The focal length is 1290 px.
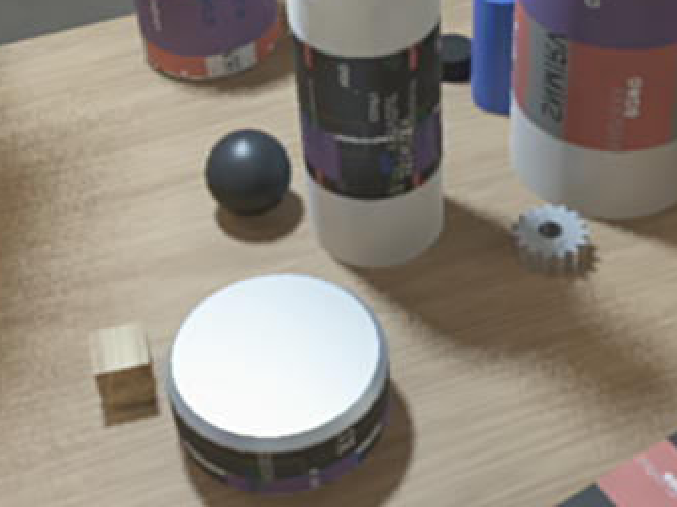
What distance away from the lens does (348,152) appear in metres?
0.520

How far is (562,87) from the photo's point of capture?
0.536 m

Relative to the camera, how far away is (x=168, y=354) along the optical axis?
0.496 m

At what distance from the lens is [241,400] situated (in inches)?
18.72

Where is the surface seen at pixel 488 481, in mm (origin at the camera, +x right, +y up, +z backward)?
(55, -84, -487)

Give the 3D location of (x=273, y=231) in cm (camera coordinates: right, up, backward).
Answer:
(-2.9, 1.0, -58.5)

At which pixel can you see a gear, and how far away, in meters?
[550, 241], 0.552 meters

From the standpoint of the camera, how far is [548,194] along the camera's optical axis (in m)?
0.583

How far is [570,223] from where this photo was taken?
55.9 centimetres

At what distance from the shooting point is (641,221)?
0.576 m

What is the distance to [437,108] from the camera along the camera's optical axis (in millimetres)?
525
